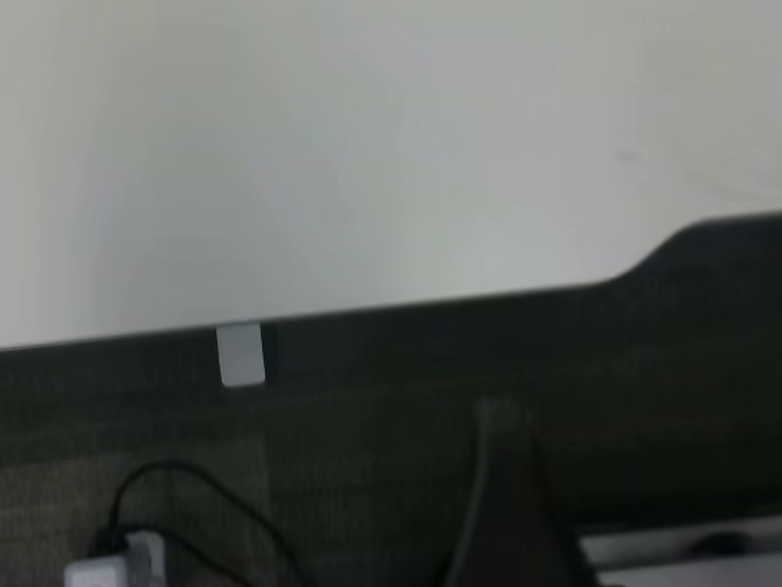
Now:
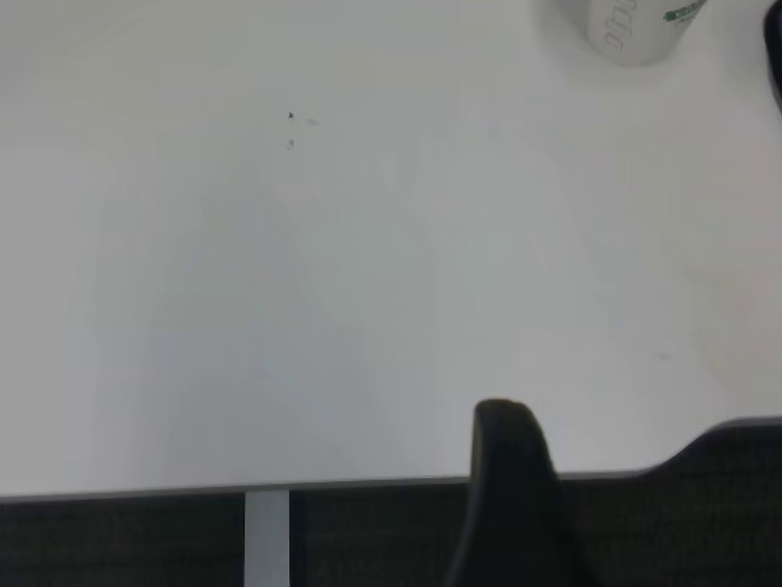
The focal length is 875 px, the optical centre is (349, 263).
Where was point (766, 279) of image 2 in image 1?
[740, 64]
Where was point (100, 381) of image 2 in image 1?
[27, 227]
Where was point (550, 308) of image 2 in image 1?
[508, 114]
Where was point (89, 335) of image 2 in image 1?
[6, 177]
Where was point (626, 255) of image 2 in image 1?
[590, 47]
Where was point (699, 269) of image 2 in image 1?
[668, 58]
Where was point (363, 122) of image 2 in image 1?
out of view
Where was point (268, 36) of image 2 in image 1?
out of view
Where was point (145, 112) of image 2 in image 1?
out of view
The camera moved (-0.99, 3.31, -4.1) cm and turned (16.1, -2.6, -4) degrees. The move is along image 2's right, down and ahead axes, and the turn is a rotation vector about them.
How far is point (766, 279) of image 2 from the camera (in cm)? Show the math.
Match in image 1: (740, 64)
Lens distortion: small
Without the rotation = (740, 64) rotated by (-16.1, 2.6, 4) degrees = (785, 341)
Parallax in y = 341 - 279 = 62 px
Pixels from centre = 341 - 263 = 78 px
Depth = (focal length · move down - pixels from centre · move ahead) / parallax = (875 · 3.31 - 78 · (-4.1)) / 62 = (2896.25 - (-319.8)) / 62 = 3216.05 / 62 = 51.9 cm
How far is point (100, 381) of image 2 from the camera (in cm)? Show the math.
Match in image 1: (27, 227)
Lens distortion: small
Without the rotation = (27, 227) rotated by (-16.1, 2.6, 4) degrees = (59, 454)
Parallax in y = 454 - 381 = 73 px
Pixels from centre = 454 - 263 = 191 px
Depth = (focal length · move down - pixels from centre · move ahead) / parallax = (875 · 3.31 - 191 · (-4.1)) / 73 = (2896.25 - (-783.1)) / 73 = 3679.35 / 73 = 50.4 cm
